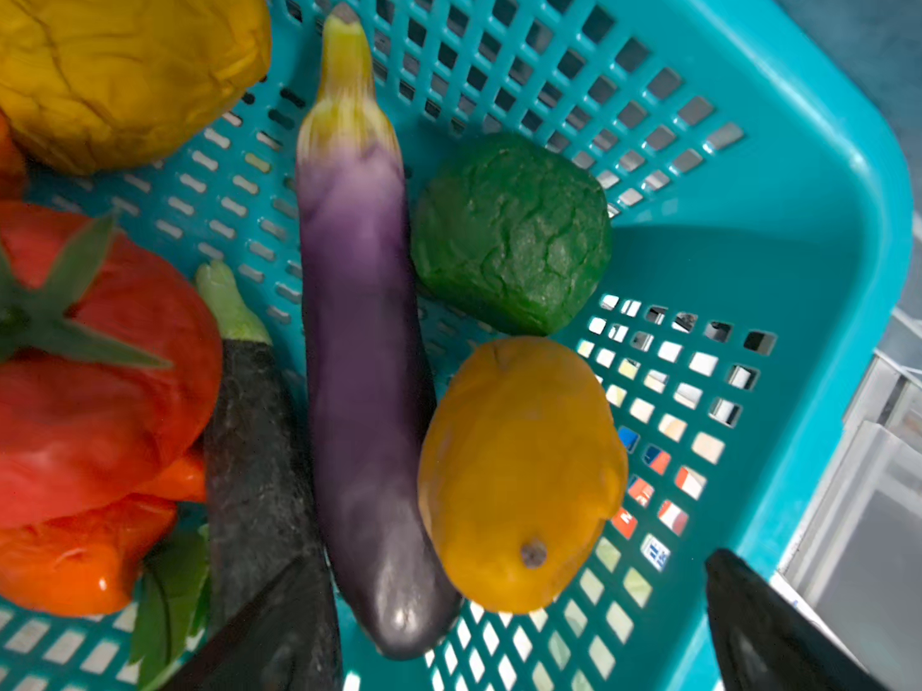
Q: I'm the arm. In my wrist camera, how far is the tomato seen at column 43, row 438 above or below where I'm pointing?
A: Up by 1.1 in
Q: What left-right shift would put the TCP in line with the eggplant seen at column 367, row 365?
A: Left by 1.7 in
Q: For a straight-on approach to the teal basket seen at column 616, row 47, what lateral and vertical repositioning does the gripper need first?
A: Right by 1.1 in / up by 3.9 in
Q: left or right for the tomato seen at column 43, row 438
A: Left
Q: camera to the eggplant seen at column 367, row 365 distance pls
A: 5.5 in
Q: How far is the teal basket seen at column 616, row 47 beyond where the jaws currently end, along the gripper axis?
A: 2.4 in
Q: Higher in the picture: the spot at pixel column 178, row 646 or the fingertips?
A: The fingertips
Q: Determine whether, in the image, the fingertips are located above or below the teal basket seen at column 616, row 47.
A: Below
